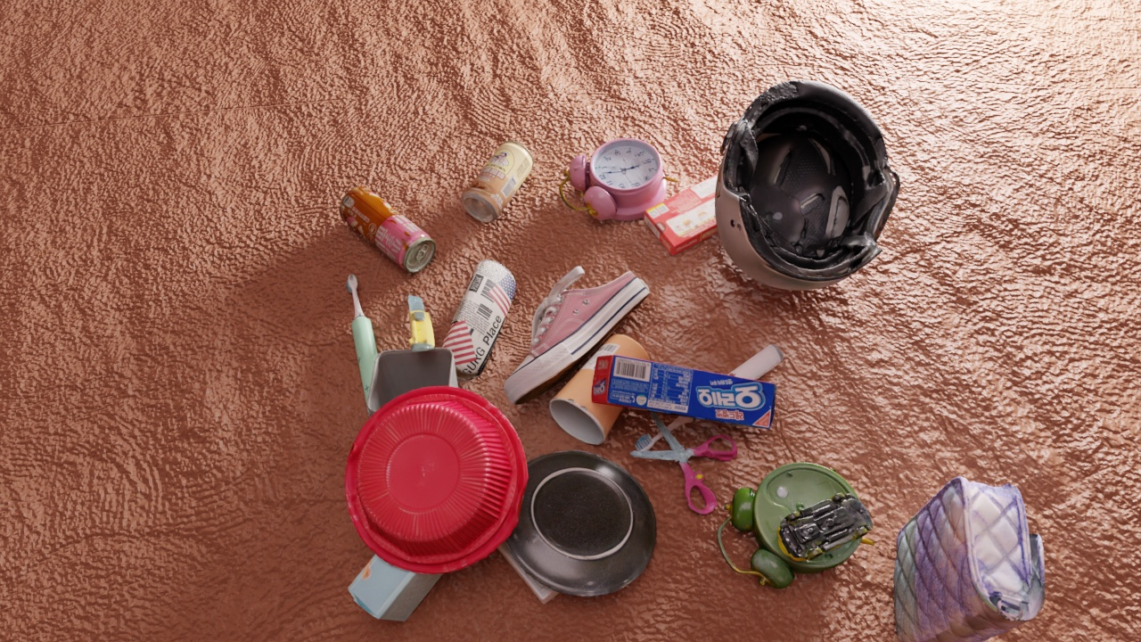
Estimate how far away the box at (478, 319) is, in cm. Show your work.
Opposite edges: (504, 266), (458, 374)
Real size parallel to the image plane ≈ 15.0 cm
Apparent size = √((504 − 458)² + (374 − 266)²) = 117 px
Focal length ≈ 820 px
Depth = focal length × real size / apparent size = 820 × 15.0 / 117 = 105.1 cm
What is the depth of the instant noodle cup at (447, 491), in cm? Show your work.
Opposite edges: (436, 386), (436, 573)
Real size parallel to the image plane ≈ 18.9 cm
Apparent size = 573 − 386 = 187 px
Depth = focal length × real size / apparent size = 820 × 18.9 / 187 = 82.9 cm
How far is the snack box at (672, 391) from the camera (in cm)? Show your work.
Opposite edges: (593, 378), (774, 406)
Real size parallel to the image plane ≈ 20.9 cm
Apparent size = √((774 − 593)² + (406 − 378)²) = 183 px
Depth = focal length × real size / apparent size = 820 × 20.9 / 183 = 93.7 cm
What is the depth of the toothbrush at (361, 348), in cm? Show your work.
Opposite edges: (348, 275), (370, 391)
Real size parallel to the image plane ≈ 15.2 cm
Apparent size = √((370 − 348)² + (391 − 275)²) = 118 px
Depth = focal length × real size / apparent size = 820 × 15.2 / 118 = 105.6 cm
